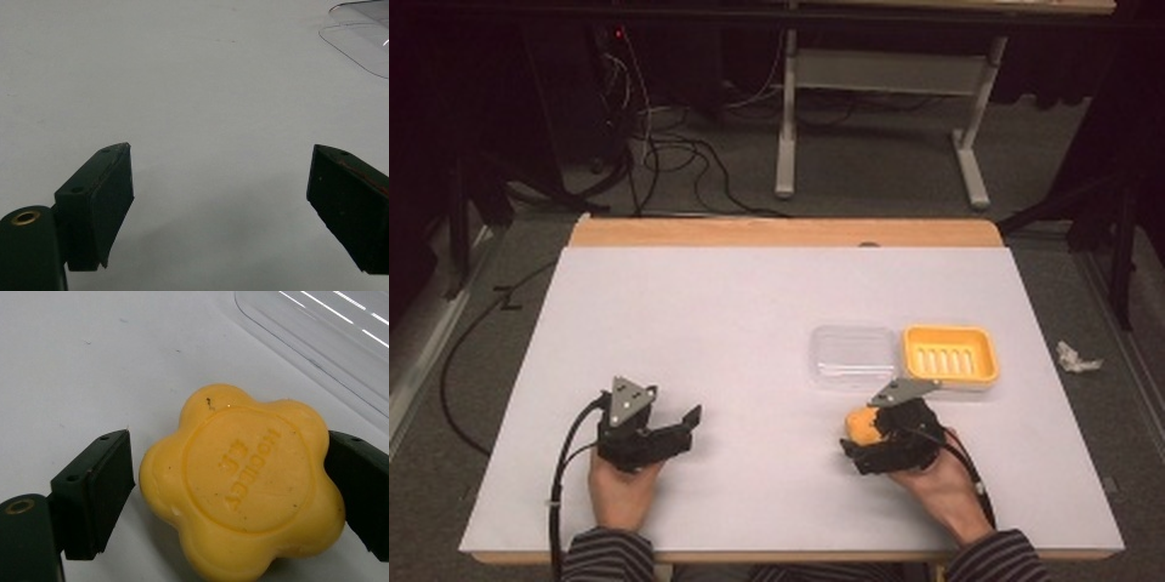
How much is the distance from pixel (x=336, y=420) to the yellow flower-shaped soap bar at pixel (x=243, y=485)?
Just about 7.0 cm.
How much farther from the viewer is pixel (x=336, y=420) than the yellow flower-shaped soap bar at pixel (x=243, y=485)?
4.3 cm.
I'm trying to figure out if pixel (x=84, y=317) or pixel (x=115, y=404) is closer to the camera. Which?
Pixel (x=115, y=404), I think.
